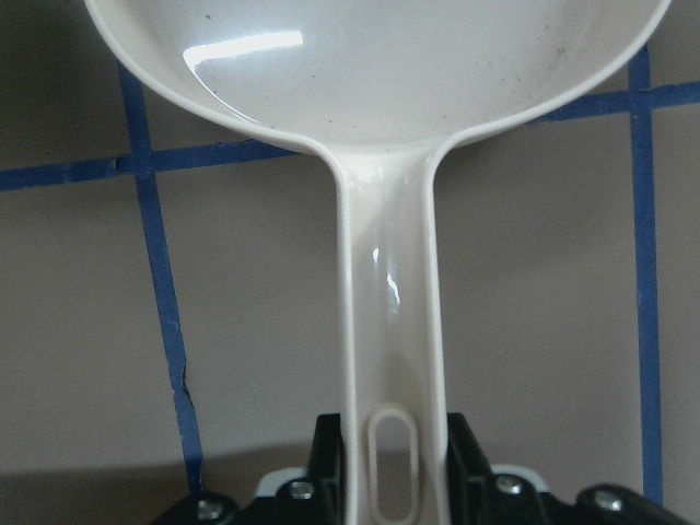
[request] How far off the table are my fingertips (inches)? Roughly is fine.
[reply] Around 4 in.
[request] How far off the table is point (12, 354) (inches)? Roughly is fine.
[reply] Around 0 in.
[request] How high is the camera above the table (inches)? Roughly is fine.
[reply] Around 10 in.
